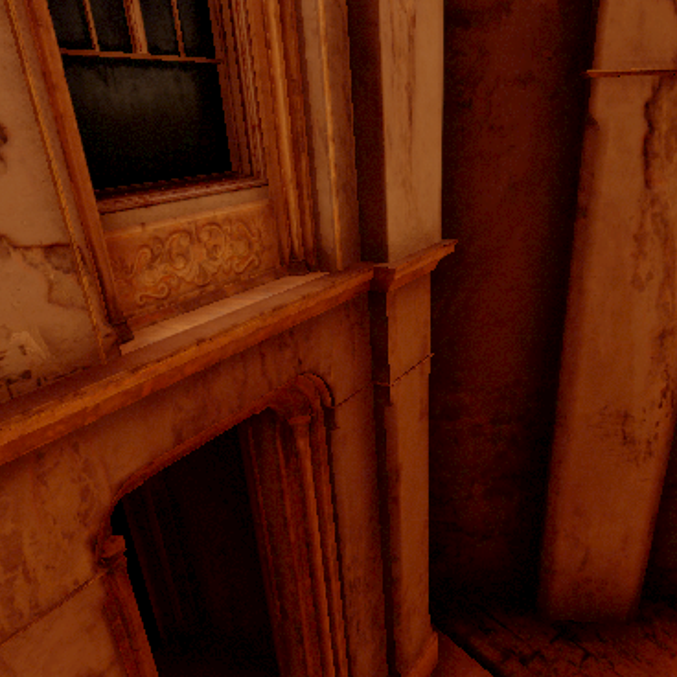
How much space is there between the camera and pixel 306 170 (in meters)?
3.64

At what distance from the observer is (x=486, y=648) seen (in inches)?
244

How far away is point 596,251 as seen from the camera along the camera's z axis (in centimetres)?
502

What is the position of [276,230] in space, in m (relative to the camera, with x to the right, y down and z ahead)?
(-0.35, -0.63, 3.73)

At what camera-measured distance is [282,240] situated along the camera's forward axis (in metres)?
3.78

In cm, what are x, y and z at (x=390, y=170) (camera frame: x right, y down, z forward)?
(35, -104, 382)

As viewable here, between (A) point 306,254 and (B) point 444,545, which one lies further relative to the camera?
(B) point 444,545

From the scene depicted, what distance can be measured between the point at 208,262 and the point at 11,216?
3.84 feet

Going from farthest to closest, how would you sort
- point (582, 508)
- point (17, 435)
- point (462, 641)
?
1. point (462, 641)
2. point (582, 508)
3. point (17, 435)

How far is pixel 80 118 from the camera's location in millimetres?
2885

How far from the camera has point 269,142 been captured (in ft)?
11.7

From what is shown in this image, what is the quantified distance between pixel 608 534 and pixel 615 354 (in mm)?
2126

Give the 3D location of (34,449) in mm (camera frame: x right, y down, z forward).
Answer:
(-1169, 450, 2406)

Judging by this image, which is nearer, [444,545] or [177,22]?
[177,22]

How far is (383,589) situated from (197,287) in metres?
3.38

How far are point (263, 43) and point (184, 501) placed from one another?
164 inches

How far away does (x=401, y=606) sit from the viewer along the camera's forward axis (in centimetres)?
520

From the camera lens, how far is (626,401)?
17.8 feet

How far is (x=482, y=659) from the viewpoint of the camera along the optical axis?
608 cm

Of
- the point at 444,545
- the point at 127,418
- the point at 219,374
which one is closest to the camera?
the point at 127,418

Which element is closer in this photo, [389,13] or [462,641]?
[389,13]

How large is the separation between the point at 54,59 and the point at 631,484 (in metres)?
5.81

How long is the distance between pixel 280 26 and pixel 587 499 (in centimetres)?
512
